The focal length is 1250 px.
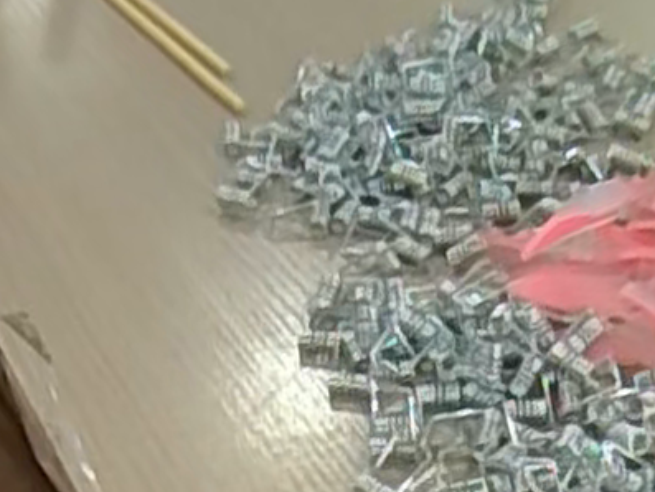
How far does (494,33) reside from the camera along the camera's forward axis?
50.8cm

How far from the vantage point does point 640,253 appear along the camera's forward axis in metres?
0.41

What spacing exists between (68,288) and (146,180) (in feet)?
0.20

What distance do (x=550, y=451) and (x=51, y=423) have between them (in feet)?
0.50

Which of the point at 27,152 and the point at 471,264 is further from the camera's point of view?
the point at 27,152

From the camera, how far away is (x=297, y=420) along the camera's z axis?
381 mm

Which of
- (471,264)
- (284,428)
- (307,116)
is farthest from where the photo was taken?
(307,116)

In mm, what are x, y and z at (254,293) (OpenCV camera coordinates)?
(-24, 16, 421)

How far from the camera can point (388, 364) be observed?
388mm

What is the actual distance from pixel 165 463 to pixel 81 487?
2.6 centimetres

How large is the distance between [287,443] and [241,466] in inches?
0.61

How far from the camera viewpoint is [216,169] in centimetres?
47.2

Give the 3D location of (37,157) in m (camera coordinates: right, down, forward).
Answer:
(-0.120, -0.036, 0.516)

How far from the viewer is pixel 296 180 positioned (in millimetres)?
458

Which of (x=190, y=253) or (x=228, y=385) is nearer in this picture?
(x=228, y=385)

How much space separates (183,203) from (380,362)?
113 millimetres

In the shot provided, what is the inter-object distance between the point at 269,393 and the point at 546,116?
159 millimetres

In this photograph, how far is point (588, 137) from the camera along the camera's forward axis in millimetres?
468

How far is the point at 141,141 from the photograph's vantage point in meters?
0.50

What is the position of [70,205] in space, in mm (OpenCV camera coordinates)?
(-99, -15, 479)

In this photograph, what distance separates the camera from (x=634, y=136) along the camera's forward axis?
0.47m

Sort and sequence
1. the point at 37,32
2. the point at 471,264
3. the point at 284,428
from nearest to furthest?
the point at 284,428
the point at 471,264
the point at 37,32
